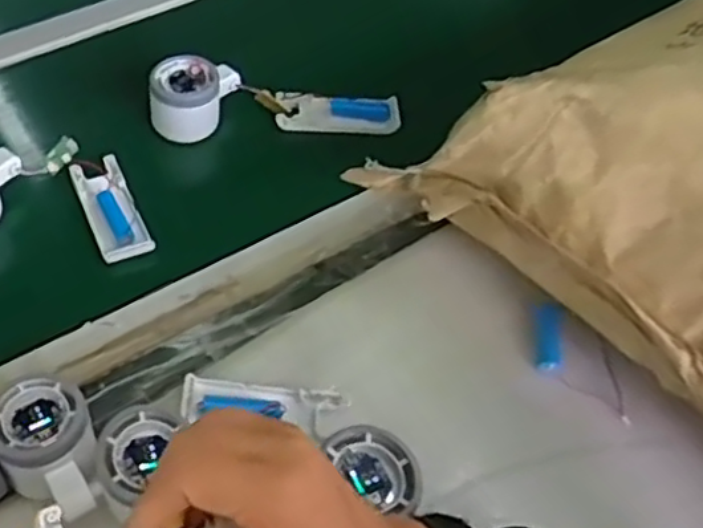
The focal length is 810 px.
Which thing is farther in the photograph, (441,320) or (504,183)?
(441,320)

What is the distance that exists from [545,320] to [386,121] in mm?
227

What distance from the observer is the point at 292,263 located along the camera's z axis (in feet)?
1.971

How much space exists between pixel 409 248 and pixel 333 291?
0.065m

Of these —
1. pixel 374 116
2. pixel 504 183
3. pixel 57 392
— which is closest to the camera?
pixel 57 392

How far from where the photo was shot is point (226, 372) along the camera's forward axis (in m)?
0.543

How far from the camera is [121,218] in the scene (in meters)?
0.600

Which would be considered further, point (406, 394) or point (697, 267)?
point (406, 394)

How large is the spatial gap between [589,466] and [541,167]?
19.5 cm

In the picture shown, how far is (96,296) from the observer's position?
0.577 metres

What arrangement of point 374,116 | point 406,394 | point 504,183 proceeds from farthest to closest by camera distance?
point 374,116 → point 406,394 → point 504,183

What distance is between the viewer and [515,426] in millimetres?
571

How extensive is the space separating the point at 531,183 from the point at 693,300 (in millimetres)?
102

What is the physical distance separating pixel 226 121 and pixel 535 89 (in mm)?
285

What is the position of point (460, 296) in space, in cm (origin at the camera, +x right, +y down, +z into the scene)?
(7.0, 2.1, 58.6)

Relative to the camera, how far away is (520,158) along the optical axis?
0.508 metres

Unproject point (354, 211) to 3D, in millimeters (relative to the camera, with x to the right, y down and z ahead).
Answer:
(0, -43, 661)

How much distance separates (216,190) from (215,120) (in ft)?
0.240

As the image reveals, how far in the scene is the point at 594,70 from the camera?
52.9cm

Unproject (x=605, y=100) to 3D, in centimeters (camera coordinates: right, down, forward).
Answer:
(13.7, -9.3, 48.9)

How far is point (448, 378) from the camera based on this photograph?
576mm

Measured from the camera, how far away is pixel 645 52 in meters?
0.542

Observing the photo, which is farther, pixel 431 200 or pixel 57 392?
pixel 431 200
